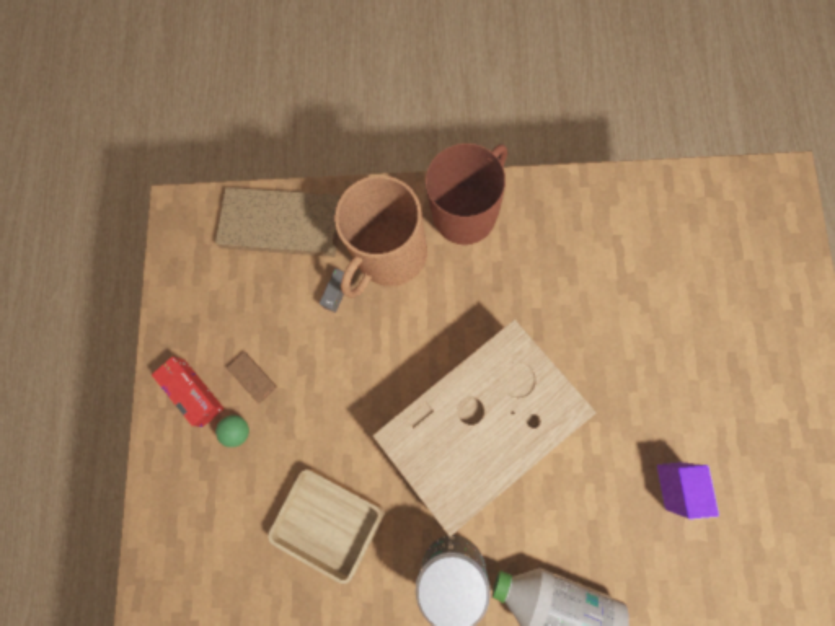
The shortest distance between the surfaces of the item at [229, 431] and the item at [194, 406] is 0.6 inches.
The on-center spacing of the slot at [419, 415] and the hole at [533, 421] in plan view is 4.9 inches.
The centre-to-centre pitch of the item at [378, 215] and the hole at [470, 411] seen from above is 9.2 inches.
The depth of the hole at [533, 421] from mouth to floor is 0.8 inches.
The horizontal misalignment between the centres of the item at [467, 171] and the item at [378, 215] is 4.3 inches.
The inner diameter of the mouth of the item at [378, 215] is 3.5 inches.
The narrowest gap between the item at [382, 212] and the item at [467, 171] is 0.6 inches.
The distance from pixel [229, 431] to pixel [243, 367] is 3.4 inches.
